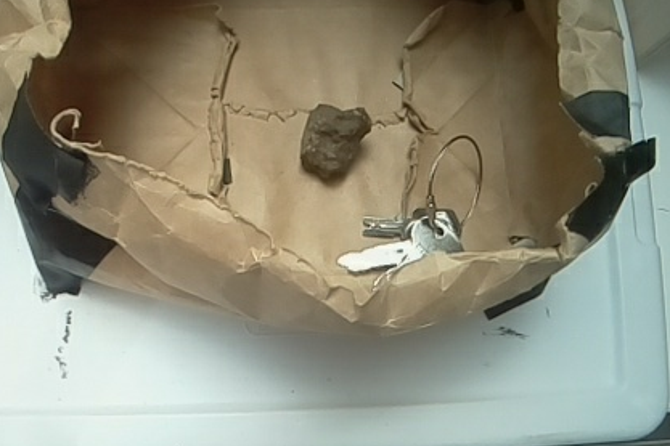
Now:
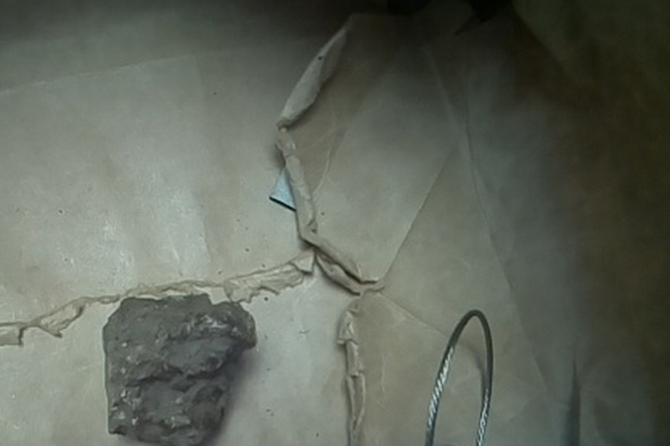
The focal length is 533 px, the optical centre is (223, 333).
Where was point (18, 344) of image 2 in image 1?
[266, 120]
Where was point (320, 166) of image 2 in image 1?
[420, 71]
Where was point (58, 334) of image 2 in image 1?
[283, 120]
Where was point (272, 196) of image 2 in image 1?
[393, 81]
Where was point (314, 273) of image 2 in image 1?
[404, 119]
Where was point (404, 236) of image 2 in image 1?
[454, 112]
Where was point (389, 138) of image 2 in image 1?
[459, 64]
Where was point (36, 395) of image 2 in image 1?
[269, 143]
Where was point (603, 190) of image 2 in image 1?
[556, 103]
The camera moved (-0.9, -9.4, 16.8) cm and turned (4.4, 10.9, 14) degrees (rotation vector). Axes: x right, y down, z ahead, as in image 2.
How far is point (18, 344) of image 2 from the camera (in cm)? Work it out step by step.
Match in image 1: (266, 120)
Lens distortion: small
Corrected for the turn = (266, 120) rotated by (-4.4, -10.9, -14) degrees = (118, 172)
Parallax in y = 172 − 344 = -172 px
Pixels from centre = 172 − 333 = -161 px
Depth = (focal length × move down − pixels from centre × move ahead) ÷ parallax = (533 × (-9.4) − (-161) × 16.8) ÷ (-172) = (-5010.2 − (-2704.8)) ÷ (-172) = -2305.4 ÷ (-172) = 13.4 cm
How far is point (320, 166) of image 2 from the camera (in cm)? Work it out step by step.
Match in image 1: (420, 71)
Lens distortion: too large to triangulate
Depth by eye ≈ 14.3 cm
